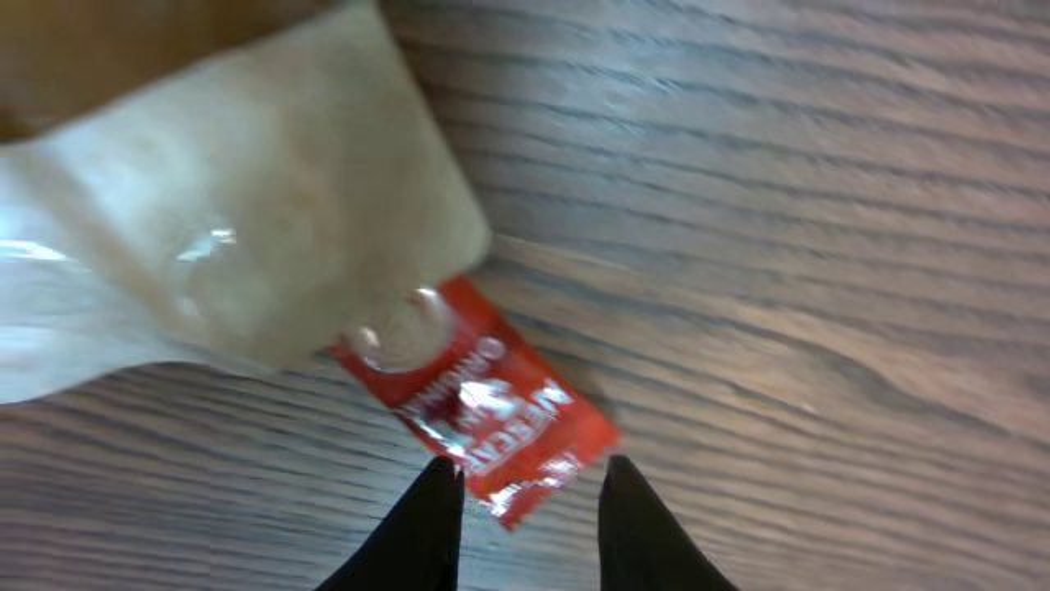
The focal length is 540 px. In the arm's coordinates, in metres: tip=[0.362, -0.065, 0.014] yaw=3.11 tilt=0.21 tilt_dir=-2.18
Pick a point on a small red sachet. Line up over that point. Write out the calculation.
Small red sachet: pixel (484, 403)
Going straight down, the gripper lands at: (513, 437)
Gap right in the image ≈ -0.006 m
Gap up in the image ≈ 0.008 m
Image right, in the arm's axes = (cos(yaw), sin(yaw)) = (cos(3.11), sin(3.11)) = (-1.000, 0.032)
Image up, in the arm's axes = (-sin(yaw), cos(yaw)) = (-0.032, -1.000)
Move = gap right × image right + gap up × image up = -0.006 × (-1.000, 0.032) + 0.008 × (-0.032, -1.000) = (0.006, -0.008) m
Goal = tip + move = (0.362, -0.065) + (0.006, -0.008) = (0.368, -0.073) m
Length of the move = √(0.006² + (-0.008)²) = 0.010 m
Lined up to begin with (within 0.02 m)? 0.010 < 0.02, so yes
